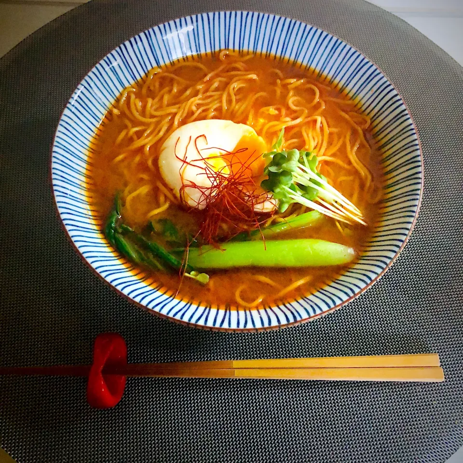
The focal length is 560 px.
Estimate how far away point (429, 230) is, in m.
0.323
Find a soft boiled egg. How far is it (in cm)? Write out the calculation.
Position in the image: (212, 158)
Edge pixels: (159, 159), (264, 159)
Span in the image = 264 - 159 = 105 px
Actual span ≈ 6.0 cm
Depth = focal length · actual span / span in the image = 560 · 6.0 / 105 = 32.0 cm
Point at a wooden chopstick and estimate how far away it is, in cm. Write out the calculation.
Position in the image: (307, 374)
Edge pixels: (129, 374), (442, 374)
Span in the image = 442 - 129 = 313 px
Actual span ≈ 15.8 cm
Depth = focal length · actual span / span in the image = 560 · 15.8 / 313 = 28.3 cm
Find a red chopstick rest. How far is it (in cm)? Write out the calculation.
Position in the image: (107, 383)
Edge pixels: (101, 408), (112, 333)
Span in the image = √((112 - 101)² + (408 - 333)²) = 76 px
Actual span ≈ 3.8 cm
Depth = focal length · actual span / span in the image = 560 · 3.8 / 76 = 28.0 cm
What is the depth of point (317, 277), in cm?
30.1
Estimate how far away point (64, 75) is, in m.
0.356
